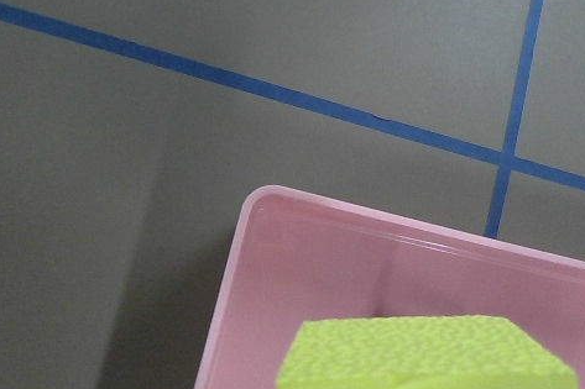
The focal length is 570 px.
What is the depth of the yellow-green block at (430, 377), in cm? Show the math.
Physical size ≈ 5.8 cm
Edges: (277, 377), (575, 377)
Size in the image = 575 - 277 = 298 px
Distance from the camera = focal length * physical size / size in the image = 570 * 5.8 / 298 = 11.1 cm
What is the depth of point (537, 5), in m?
0.427
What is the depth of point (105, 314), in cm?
33.9
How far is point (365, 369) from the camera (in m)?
0.114
